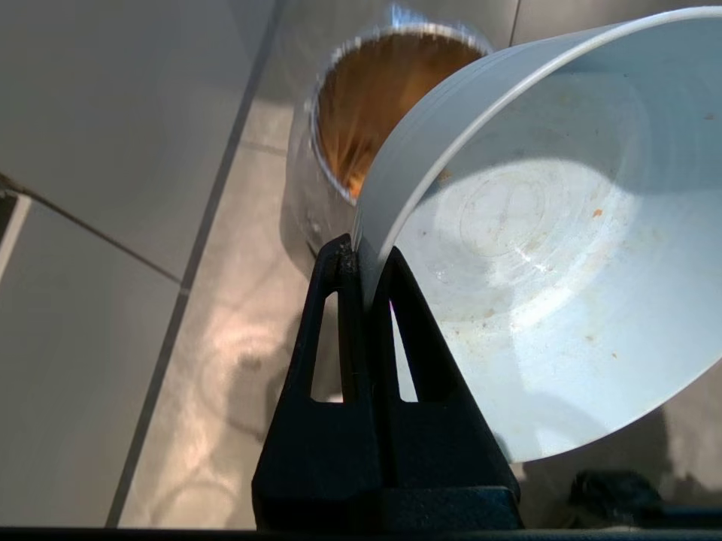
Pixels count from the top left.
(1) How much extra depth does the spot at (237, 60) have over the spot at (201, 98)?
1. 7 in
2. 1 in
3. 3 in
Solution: 3
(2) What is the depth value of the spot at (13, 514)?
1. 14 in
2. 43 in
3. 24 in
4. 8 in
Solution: 1
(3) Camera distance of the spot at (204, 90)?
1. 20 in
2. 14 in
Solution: 1
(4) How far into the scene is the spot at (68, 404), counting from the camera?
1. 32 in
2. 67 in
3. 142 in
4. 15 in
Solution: 4
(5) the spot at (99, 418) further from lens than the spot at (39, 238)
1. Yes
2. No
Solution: 1
